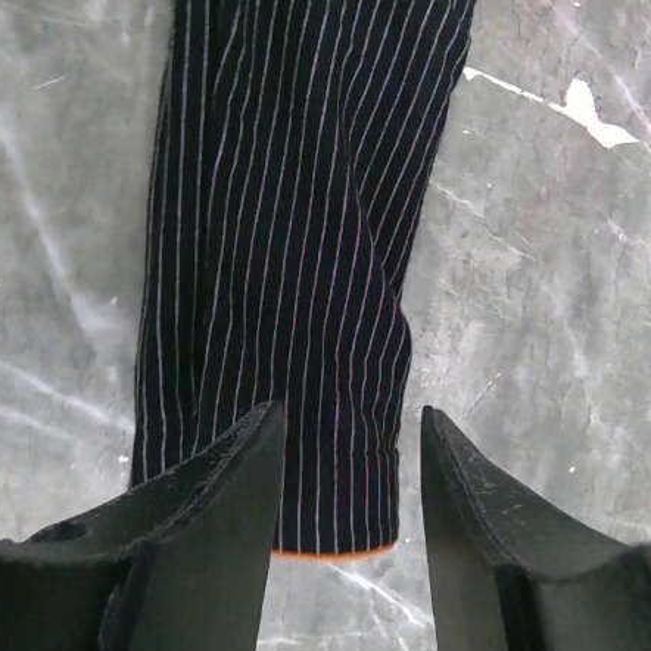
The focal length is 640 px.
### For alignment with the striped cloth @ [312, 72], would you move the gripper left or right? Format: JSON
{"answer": "left"}

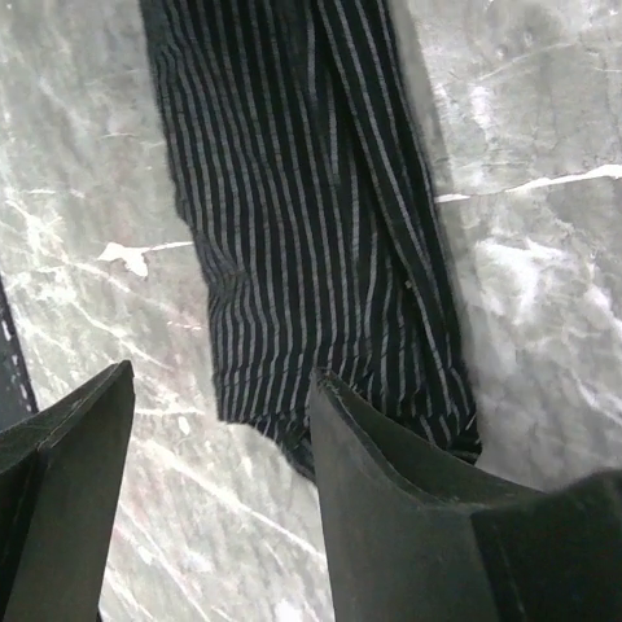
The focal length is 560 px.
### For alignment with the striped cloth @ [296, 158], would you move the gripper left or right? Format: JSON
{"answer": "right"}

